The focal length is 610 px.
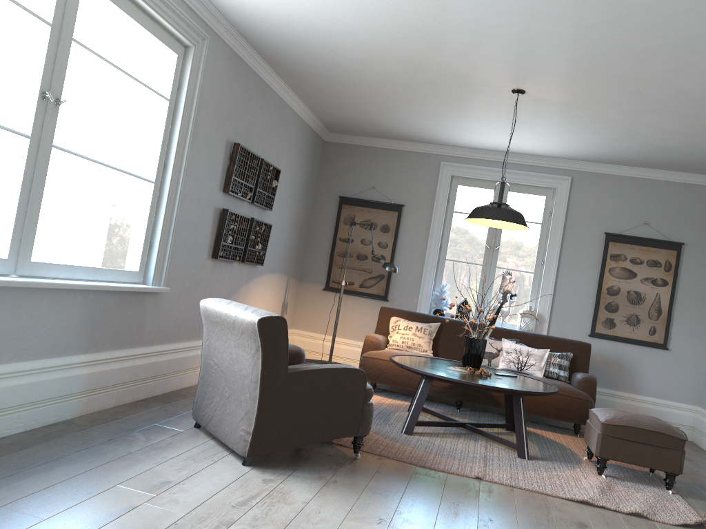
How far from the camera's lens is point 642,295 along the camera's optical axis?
6.45 metres

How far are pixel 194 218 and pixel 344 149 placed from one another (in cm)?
313

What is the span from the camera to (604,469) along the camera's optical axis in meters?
4.08

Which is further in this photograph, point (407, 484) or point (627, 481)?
point (627, 481)

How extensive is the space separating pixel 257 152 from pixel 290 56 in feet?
3.12

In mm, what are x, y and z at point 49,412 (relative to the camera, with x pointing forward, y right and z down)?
(3282, -1626, 815)

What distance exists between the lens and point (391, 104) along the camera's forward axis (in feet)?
18.9

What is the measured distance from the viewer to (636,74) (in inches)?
163

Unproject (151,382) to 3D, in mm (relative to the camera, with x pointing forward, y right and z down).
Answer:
(4256, -1404, 851)

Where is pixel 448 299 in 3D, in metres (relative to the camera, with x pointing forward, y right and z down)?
(6.87, 1.07, 0.44)

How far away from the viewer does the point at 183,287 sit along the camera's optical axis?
4578 millimetres

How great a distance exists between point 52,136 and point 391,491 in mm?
2503

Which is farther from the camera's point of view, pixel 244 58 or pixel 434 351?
pixel 434 351

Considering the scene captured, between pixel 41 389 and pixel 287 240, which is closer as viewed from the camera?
pixel 41 389

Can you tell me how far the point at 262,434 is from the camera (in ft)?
10.3

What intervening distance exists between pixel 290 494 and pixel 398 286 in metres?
4.35

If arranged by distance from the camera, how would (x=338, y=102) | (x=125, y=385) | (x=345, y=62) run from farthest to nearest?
(x=338, y=102)
(x=345, y=62)
(x=125, y=385)

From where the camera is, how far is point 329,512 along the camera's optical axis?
271 centimetres

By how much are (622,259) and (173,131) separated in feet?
15.7

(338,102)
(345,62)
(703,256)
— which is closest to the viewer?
(345,62)

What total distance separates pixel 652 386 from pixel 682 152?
2.43 metres

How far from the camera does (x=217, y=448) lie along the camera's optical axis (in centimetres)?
336

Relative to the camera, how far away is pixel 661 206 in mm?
6508
